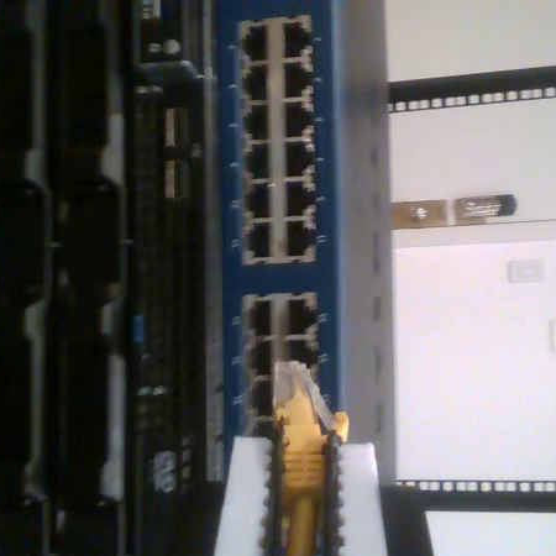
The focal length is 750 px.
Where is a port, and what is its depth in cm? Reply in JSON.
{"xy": [297, 74], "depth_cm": 26.9}
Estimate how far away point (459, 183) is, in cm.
370.4
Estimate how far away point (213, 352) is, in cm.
26.5
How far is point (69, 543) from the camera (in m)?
0.265
